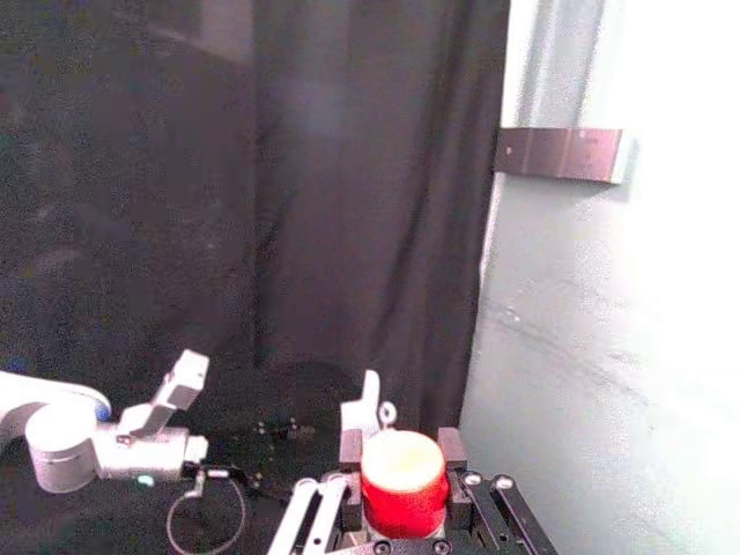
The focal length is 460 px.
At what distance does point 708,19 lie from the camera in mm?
631

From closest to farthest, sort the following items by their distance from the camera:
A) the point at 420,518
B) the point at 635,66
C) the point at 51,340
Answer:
the point at 420,518, the point at 635,66, the point at 51,340

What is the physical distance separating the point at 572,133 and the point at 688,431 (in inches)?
19.98

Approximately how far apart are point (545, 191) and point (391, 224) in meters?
0.311

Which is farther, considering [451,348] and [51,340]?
[451,348]

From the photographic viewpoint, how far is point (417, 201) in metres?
0.972

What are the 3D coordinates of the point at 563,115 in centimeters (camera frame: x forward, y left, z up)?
(83.5, -35.9, 30.2)

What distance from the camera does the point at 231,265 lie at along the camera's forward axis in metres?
0.858

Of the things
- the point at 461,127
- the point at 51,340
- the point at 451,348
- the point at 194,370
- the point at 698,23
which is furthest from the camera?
the point at 451,348

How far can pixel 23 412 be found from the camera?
0.469 m

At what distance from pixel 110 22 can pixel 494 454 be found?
1.088 metres

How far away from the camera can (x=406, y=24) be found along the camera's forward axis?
2.777ft

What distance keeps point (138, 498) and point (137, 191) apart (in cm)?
47.8

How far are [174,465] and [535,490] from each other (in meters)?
0.741

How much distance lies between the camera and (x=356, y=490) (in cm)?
15.0

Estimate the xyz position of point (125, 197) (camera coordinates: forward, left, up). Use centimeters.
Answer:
(76.0, 40.9, 13.7)

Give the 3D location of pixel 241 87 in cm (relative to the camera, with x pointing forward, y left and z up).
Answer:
(77.0, 21.7, 32.5)

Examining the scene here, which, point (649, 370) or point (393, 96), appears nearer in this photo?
point (649, 370)

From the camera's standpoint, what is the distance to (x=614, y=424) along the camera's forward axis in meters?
0.774

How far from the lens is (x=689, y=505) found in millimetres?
676

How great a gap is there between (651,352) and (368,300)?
0.540 metres

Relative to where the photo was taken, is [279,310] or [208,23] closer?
[208,23]

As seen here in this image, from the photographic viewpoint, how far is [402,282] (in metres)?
1.031
